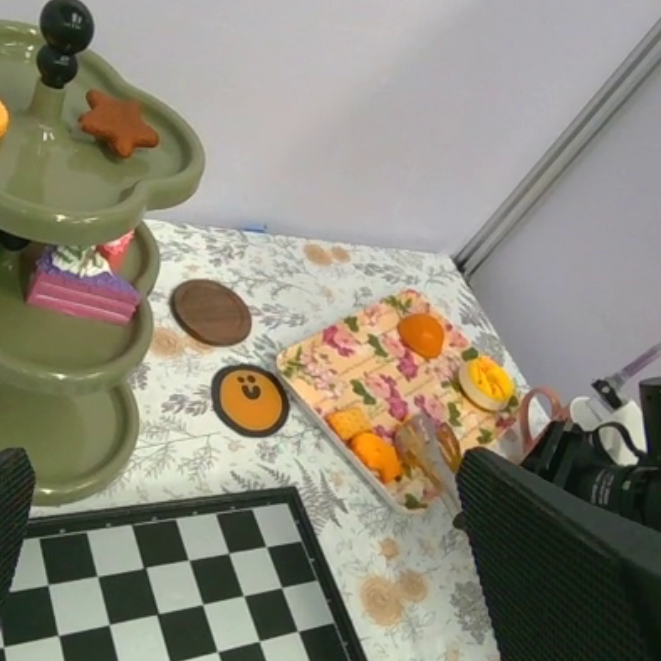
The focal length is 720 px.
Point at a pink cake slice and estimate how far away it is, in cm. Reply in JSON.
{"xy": [81, 284], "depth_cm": 48.4}
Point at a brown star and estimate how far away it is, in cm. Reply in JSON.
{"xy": [118, 121], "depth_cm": 44.3}
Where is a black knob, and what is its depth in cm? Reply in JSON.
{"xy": [62, 22], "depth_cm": 38.3}
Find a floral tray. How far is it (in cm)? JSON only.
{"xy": [346, 354], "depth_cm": 81.1}
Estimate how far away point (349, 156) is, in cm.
85.3
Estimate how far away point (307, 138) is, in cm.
80.6
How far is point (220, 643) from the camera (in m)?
0.518
